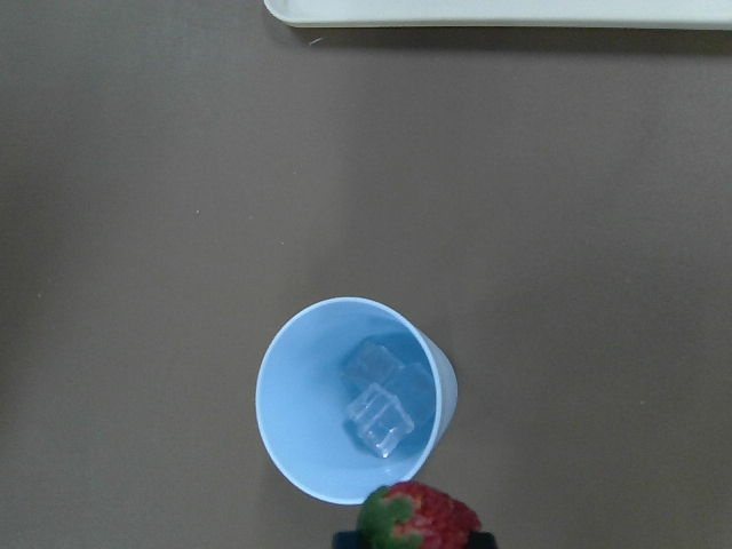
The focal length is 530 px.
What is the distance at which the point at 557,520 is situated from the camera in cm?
24.3

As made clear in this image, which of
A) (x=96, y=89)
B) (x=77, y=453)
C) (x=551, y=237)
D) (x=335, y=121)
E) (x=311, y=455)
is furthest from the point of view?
(x=96, y=89)

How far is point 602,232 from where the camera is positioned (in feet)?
0.84

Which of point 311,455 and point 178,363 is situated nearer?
point 311,455

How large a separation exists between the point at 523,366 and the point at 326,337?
99mm

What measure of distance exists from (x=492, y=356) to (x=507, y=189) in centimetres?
8.7

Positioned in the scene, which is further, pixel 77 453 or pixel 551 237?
pixel 77 453

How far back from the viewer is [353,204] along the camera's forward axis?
306 mm

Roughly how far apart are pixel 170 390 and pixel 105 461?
66 millimetres

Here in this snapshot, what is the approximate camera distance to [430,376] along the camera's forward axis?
25.7 centimetres

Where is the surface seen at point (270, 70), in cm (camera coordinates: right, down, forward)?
(-6.3, -13.1, 34.3)

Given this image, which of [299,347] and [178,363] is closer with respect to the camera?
[299,347]

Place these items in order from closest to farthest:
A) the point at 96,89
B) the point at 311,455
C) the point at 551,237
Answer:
the point at 311,455 < the point at 551,237 < the point at 96,89

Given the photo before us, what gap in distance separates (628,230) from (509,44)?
0.12 m

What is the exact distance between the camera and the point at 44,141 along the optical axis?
1.340 ft

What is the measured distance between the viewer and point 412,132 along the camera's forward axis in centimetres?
30.1

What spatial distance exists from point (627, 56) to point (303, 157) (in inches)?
7.22

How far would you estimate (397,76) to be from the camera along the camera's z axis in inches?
12.20

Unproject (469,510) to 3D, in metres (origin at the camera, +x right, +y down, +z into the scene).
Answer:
(0.028, 0.066, 0.146)

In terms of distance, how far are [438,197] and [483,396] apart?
10.8cm

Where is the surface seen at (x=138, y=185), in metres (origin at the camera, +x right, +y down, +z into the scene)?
(-0.158, -0.060, 0.366)

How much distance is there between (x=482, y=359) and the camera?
0.875 ft

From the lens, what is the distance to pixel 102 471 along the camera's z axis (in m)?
0.34
